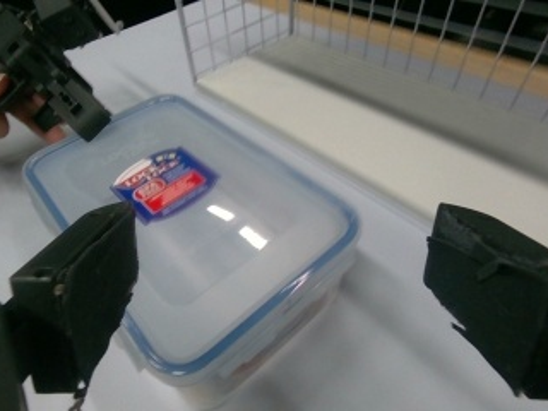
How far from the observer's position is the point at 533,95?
363 millimetres

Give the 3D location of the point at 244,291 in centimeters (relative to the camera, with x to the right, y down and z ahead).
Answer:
(-1.3, 3.8, 16.3)

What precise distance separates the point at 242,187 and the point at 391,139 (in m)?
0.17

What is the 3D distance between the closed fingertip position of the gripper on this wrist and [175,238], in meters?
0.09

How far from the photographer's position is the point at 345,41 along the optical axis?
1.488ft

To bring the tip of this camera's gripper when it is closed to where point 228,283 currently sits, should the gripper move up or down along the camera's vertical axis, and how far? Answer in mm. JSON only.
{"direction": "down", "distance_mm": 26}

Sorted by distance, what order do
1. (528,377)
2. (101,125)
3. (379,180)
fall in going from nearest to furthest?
(528,377)
(101,125)
(379,180)

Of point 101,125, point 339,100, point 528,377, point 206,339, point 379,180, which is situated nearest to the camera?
point 528,377

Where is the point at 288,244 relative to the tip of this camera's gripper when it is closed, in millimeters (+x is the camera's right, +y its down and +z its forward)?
(7, 10, 68)

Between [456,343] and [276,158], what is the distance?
0.475ft

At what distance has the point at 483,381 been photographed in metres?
0.20

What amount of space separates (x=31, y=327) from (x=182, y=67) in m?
0.44

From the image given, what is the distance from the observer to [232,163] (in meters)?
0.22

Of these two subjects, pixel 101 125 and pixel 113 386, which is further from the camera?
pixel 101 125

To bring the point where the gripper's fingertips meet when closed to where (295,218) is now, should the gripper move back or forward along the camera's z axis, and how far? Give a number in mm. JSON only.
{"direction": "forward", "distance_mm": 79}

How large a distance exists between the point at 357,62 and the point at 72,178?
322 millimetres

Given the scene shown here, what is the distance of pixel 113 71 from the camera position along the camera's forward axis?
45.6 centimetres

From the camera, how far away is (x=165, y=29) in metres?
0.54

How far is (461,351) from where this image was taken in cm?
21.0

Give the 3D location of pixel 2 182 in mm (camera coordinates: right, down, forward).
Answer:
(-245, -21, 315)

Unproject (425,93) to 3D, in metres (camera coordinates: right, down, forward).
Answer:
(0.144, -0.107, 0.367)

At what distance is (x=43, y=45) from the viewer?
10.48 inches

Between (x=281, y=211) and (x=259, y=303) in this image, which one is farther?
(x=281, y=211)

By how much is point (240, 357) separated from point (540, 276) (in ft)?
0.40

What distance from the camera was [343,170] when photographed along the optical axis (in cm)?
30.4

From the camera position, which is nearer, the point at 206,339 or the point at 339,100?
the point at 206,339

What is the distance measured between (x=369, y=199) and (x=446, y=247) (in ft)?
0.68
